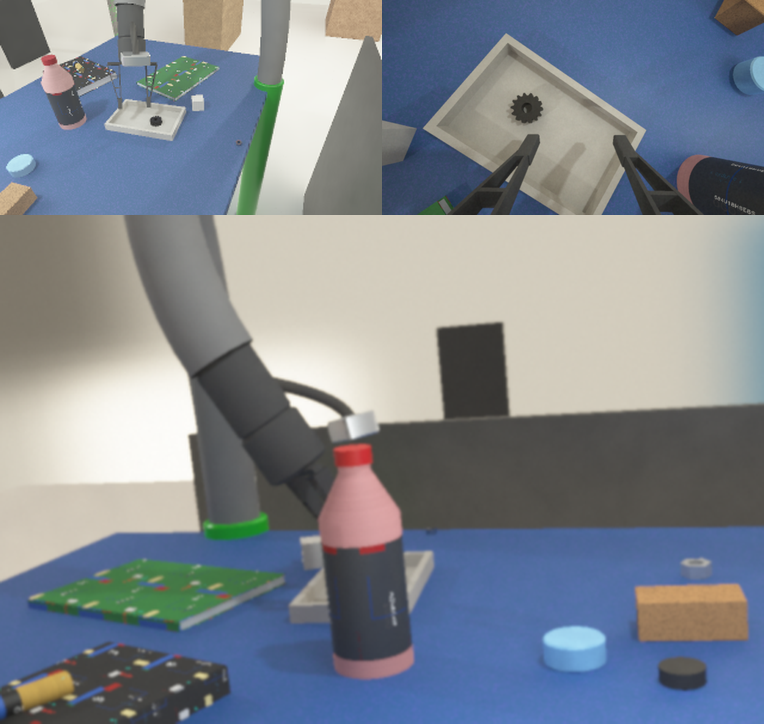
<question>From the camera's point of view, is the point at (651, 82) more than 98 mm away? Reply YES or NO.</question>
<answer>YES</answer>
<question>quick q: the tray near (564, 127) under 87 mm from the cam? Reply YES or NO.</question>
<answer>NO</answer>
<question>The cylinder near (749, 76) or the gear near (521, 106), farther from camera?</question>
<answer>the cylinder</answer>
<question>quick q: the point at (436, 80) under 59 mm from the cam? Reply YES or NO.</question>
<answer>NO</answer>
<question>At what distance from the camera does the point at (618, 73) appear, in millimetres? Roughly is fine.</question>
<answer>179 mm</answer>
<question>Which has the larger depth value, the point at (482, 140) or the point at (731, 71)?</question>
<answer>the point at (731, 71)</answer>
